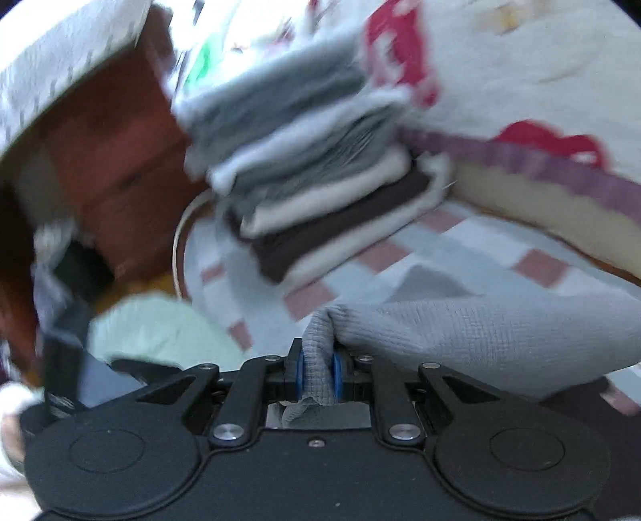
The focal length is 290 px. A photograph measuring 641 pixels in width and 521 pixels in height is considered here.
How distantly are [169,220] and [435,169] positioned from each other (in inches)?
24.35

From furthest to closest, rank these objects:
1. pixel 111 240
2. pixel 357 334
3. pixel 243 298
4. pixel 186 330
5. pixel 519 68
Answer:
pixel 111 240 > pixel 243 298 > pixel 186 330 > pixel 519 68 > pixel 357 334

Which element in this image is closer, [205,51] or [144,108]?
[144,108]

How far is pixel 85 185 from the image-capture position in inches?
21.62

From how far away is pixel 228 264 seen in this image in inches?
24.09

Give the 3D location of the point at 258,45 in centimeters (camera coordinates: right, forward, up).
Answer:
(-21.7, 87.9, 88.4)

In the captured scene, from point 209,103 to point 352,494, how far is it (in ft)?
1.22

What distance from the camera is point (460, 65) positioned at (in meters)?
0.32

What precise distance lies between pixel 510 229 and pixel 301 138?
1.104ft

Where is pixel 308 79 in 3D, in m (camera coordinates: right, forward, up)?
(-0.008, 0.324, 0.252)

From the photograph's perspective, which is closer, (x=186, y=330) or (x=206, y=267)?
(x=186, y=330)

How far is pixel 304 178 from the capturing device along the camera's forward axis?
38.4 centimetres

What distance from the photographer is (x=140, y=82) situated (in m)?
0.50

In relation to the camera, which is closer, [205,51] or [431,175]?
[431,175]

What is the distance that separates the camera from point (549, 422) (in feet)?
0.16

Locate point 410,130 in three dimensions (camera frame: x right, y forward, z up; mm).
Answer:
(181, 498, 277)

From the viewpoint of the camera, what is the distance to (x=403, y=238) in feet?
1.54

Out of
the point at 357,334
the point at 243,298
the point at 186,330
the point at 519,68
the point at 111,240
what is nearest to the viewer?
the point at 357,334

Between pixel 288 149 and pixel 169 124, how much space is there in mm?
431

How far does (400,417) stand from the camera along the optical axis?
6.1 cm

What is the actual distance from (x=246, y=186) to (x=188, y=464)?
35.7 centimetres

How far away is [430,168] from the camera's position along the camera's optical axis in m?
0.48

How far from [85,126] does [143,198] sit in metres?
0.25
